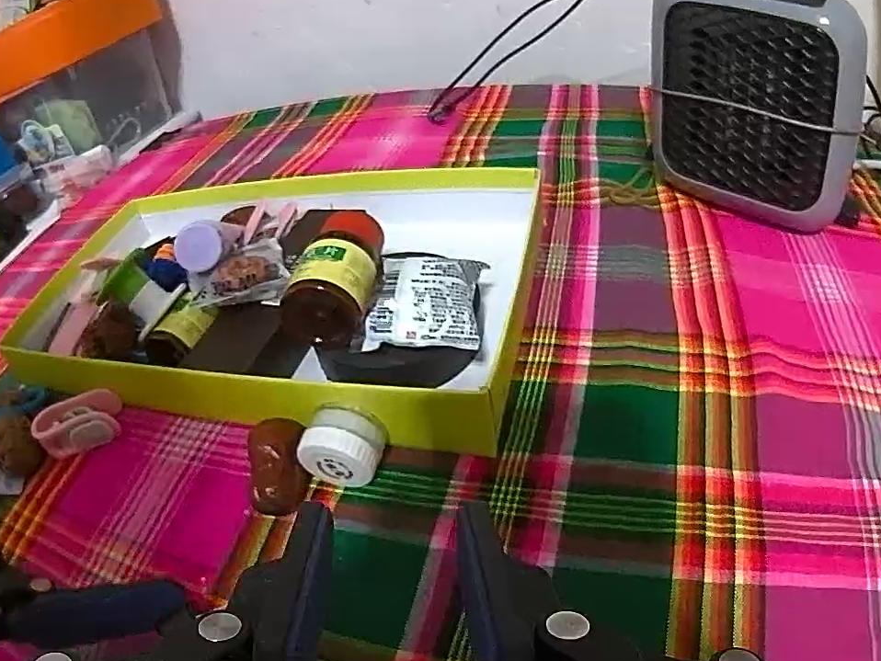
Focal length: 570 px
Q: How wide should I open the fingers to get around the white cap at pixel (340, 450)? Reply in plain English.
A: About 26 mm, judging by the image.
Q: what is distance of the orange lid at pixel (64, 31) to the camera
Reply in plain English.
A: Close to 444 mm.
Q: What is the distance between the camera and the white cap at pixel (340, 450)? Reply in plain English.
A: Around 182 mm.
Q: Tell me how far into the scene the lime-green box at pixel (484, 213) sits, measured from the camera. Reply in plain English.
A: Somewhere near 290 mm.
